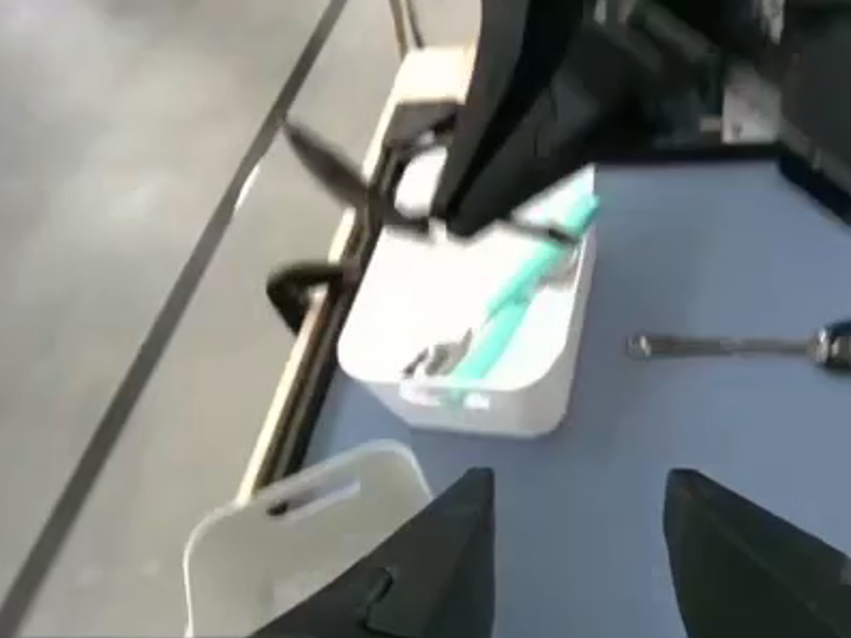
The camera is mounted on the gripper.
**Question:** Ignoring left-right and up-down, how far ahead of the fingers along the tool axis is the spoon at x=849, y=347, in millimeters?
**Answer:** about 329 millimeters

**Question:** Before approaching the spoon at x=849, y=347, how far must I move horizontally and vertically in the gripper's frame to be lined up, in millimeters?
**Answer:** right by 200 millimeters, then down by 78 millimeters

